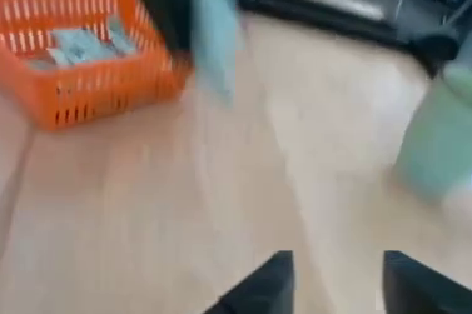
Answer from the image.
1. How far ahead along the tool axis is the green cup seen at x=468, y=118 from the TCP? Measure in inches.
about 9.3 in
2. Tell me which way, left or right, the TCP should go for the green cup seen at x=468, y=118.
right
